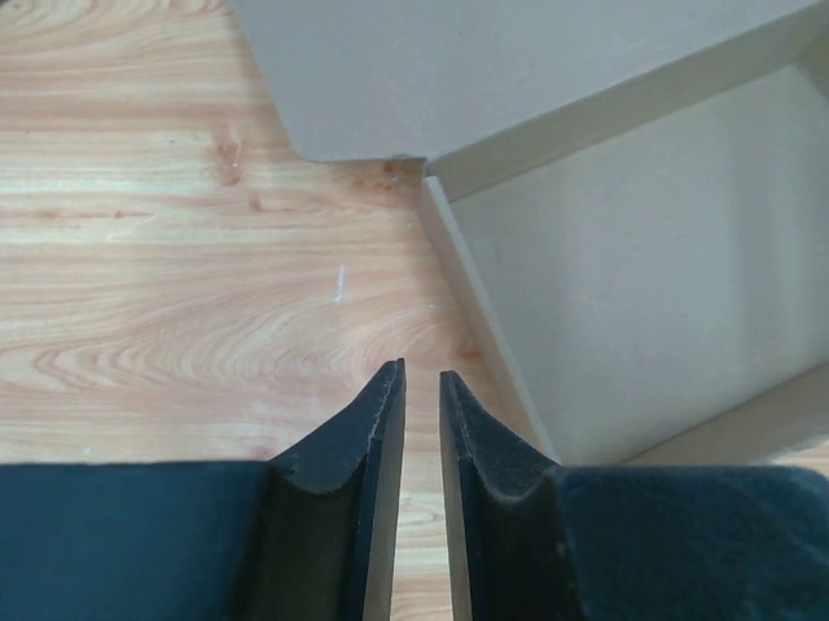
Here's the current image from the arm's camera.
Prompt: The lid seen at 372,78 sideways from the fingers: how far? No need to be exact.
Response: Left: 3 cm

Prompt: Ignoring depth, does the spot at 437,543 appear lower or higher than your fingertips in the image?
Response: Lower

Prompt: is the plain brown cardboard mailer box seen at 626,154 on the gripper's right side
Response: Yes

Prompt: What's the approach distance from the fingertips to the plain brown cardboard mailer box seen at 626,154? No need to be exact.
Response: 19 cm

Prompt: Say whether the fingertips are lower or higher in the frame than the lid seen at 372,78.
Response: Lower

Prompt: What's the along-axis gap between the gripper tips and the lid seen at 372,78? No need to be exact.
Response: 21 cm

